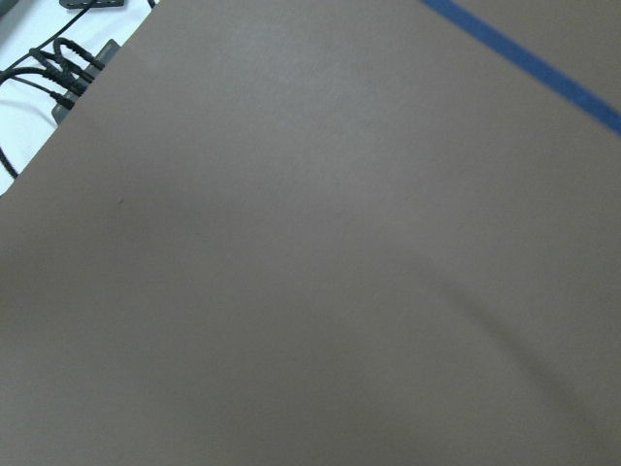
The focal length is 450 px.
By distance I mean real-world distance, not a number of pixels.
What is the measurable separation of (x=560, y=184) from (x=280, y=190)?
0.150 metres

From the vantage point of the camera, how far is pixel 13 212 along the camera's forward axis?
317 mm

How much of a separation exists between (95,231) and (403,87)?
8.49 inches

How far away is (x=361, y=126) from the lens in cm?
26.0

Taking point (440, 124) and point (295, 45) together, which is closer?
point (440, 124)

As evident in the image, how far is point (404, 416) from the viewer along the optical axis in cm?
22.9

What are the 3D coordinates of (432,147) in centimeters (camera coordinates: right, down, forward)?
(6.7, -4.7, 24.8)

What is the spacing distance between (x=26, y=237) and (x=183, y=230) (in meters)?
0.122

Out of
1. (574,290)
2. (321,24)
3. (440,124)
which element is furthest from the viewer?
(321,24)

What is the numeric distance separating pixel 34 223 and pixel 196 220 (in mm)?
125

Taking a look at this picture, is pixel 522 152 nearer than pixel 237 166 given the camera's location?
Yes

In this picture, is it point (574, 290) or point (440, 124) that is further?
point (440, 124)

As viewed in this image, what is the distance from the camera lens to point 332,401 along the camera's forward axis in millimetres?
239

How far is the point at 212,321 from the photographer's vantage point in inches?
10.47

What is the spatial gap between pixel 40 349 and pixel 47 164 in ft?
0.417

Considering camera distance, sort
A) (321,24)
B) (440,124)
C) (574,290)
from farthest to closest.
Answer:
(321,24)
(440,124)
(574,290)

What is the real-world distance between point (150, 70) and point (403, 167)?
0.185 m

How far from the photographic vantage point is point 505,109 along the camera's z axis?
0.790ft

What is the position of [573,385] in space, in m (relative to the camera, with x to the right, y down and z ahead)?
(0.125, 0.074, 0.214)

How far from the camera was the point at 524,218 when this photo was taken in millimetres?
230

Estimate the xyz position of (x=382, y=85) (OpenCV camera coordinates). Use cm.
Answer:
(4.1, -8.5, 26.0)

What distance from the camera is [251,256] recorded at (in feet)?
0.872

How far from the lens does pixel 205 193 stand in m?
0.280
